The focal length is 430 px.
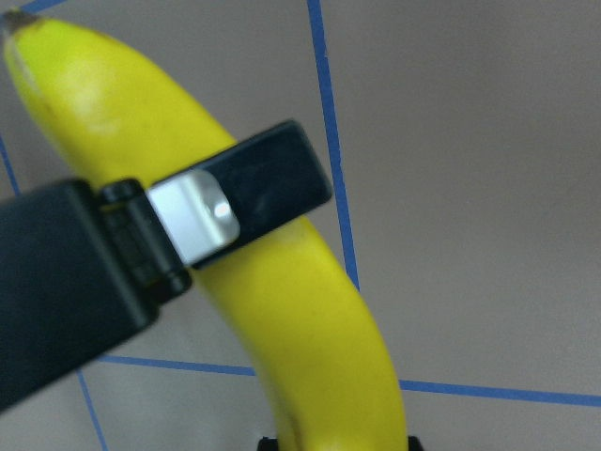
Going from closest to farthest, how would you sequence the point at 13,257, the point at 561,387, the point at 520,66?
the point at 13,257
the point at 520,66
the point at 561,387

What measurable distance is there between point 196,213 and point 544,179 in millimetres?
290

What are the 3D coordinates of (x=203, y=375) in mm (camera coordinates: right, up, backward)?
(-111, -172, -492)

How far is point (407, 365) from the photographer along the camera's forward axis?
0.390 meters

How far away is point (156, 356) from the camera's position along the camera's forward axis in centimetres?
51.2

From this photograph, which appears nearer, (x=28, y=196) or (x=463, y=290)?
(x=28, y=196)

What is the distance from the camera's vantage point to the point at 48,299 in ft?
0.250

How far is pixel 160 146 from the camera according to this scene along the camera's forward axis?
105 mm

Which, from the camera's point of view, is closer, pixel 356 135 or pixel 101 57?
pixel 101 57

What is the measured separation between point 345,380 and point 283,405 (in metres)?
0.019

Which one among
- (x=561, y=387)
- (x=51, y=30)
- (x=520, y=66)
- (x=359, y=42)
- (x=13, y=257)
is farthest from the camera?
(x=561, y=387)

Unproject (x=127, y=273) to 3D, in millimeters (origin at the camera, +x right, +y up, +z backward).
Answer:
(-33, -9, -82)

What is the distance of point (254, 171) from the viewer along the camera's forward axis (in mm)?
95

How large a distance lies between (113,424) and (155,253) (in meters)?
0.606

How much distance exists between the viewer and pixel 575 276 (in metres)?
0.316

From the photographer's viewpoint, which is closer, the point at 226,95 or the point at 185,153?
the point at 185,153

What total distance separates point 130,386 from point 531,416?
451 mm

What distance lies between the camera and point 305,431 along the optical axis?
0.377 feet

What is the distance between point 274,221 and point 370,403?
5.6 centimetres

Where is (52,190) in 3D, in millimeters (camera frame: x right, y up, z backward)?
(-45, 6, -79)

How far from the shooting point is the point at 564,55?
0.913ft

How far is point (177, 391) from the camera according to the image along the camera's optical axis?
1.695 feet

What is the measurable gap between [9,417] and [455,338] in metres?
0.707
